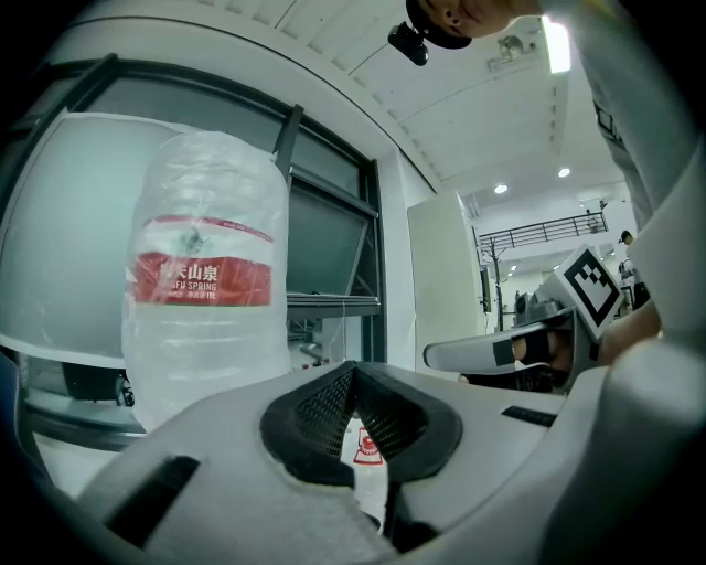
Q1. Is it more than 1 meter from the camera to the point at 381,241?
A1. Yes

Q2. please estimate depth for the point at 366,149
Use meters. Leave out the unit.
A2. 1.42

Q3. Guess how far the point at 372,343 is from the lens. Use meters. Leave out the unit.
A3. 1.37

